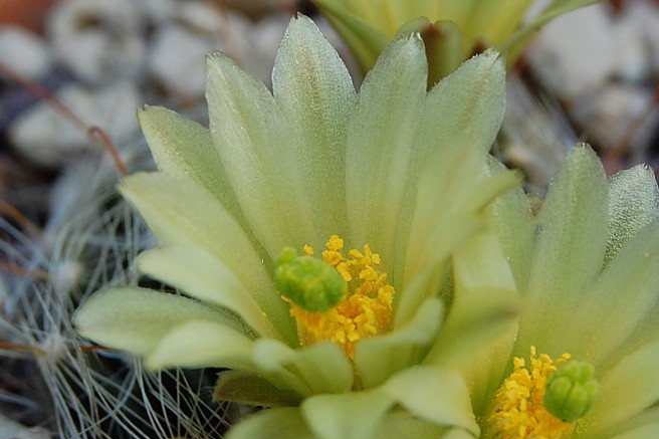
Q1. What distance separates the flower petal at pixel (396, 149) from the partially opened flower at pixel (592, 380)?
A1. 1.4 centimeters.

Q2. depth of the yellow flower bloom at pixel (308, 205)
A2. 7.6 centimeters.

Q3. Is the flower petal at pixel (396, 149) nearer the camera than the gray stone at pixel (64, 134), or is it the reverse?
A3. The flower petal.

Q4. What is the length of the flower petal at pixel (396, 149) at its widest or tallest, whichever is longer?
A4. 1.2 centimeters.

